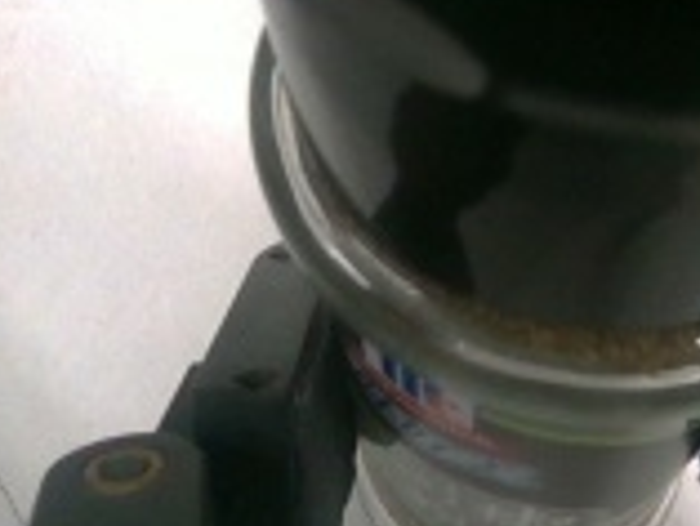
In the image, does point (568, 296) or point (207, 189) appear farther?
point (207, 189)

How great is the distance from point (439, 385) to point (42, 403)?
0.097 metres

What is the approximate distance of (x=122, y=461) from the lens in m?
0.068

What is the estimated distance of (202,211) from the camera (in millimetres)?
149

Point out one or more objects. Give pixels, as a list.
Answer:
- glass spice jar (514, 465)

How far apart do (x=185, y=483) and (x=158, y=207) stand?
3.55 inches

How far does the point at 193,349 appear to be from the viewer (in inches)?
5.44

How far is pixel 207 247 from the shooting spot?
14.6 centimetres

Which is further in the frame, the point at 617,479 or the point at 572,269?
the point at 617,479

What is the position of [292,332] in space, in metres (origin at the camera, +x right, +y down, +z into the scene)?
(-0.004, 0.006, 0.079)

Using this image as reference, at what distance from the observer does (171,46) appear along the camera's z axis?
164 mm

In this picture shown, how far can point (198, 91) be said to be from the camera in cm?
15.9

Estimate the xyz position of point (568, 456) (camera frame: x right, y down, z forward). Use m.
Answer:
(0.013, 0.012, 0.058)

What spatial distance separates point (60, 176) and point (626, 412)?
0.122 metres

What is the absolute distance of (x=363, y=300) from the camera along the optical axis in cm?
5.0

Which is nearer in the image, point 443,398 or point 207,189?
point 443,398

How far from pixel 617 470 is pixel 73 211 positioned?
10.8 centimetres

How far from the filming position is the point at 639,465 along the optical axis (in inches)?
2.44
